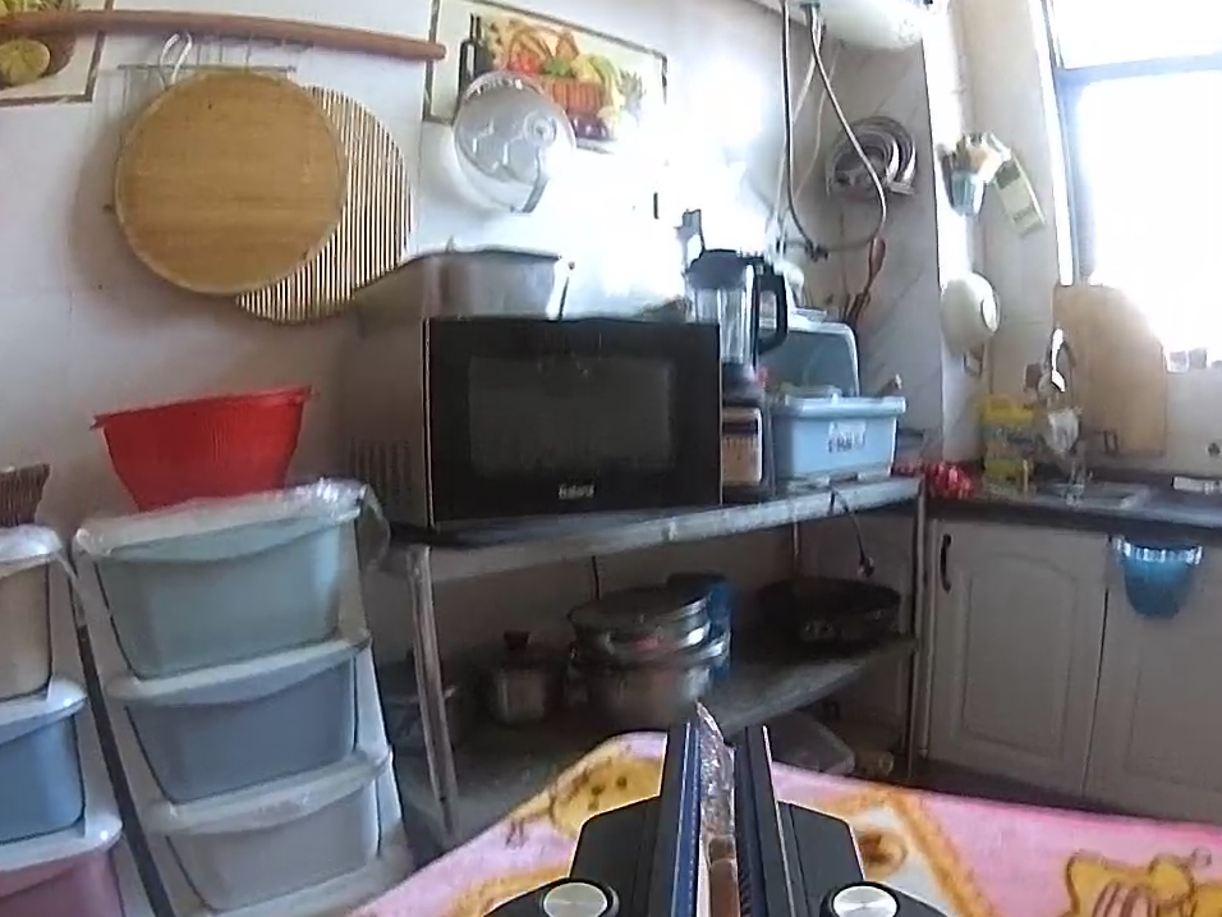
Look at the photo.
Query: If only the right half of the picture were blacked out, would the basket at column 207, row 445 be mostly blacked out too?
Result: No
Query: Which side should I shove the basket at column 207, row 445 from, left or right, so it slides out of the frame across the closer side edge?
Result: Right
